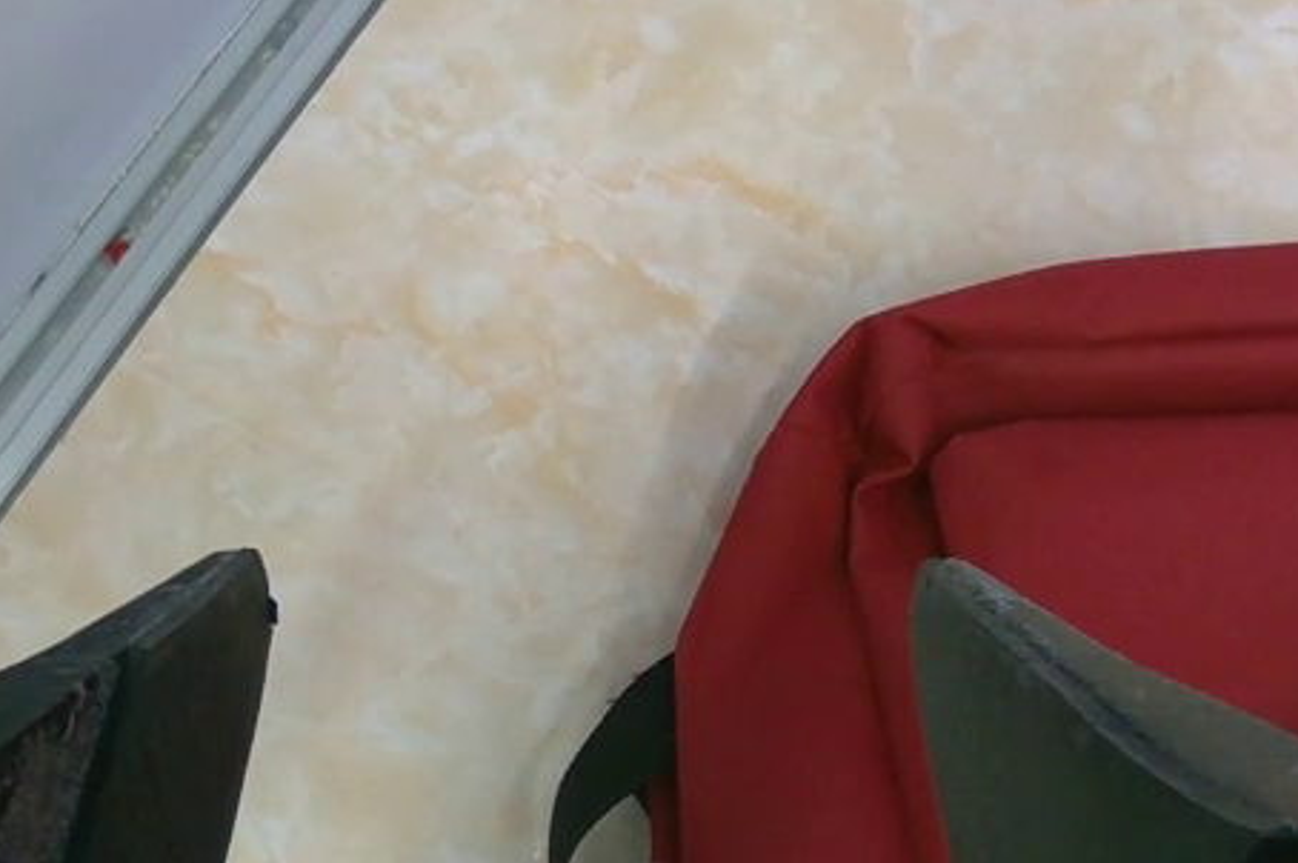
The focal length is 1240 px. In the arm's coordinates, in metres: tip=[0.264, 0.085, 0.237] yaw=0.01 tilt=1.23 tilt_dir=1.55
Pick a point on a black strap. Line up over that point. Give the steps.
Black strap: pixel (598, 804)
Going straight down, the gripper lands at: (504, 767)
Error right in the picture ≈ 0.026 m
Error up in the picture ≈ -0.011 m
Picture right, in the arm's axes = (cos(yaw), sin(yaw)) = (cos(0.01), sin(0.01)) = (1.000, 0.010)
Picture up, in the arm's axes = (-sin(yaw), cos(yaw)) = (-0.010, 1.000)
Move = error right · picture right + error up · picture up = 0.026 · (1.000, 0.010) + (-0.011) · (-0.010, 1.000) = (0.026, -0.011) m
Target = tip + move = (0.264, 0.085) + (0.026, -0.011) = (0.290, 0.074) m
Length of the move = √(0.026² + (-0.011)²) = 0.028 m
Lined up already (within 0.02 m)? 0.028 ≥ 0.02, so no
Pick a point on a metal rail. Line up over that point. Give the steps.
Metal rail: pixel (178, 201)
Going straight down, the gripper lands at: (504, 767)
Error right in the picture ≈ -0.117 m
Error up in the picture ≈ 0.190 m
Picture right, in the arm's axes = (cos(yaw), sin(yaw)) = (cos(0.01), sin(0.01)) = (1.000, 0.010)
Picture up, in the arm's axes = (-sin(yaw), cos(yaw)) = (-0.010, 1.000)
Move = error right · picture right + error up · picture up = -0.117 · (1.000, 0.010) + 0.190 · (-0.010, 1.000) = (-0.119, 0.189) m
Target = tip + move = (0.264, 0.085) + (-0.119, 0.189) = (0.145, 0.274) m
Length of the move = √((-0.119)² + 0.189²) = 0.223 m
Lined up already (within 0.02 m)? 0.223 ≥ 0.02, so no
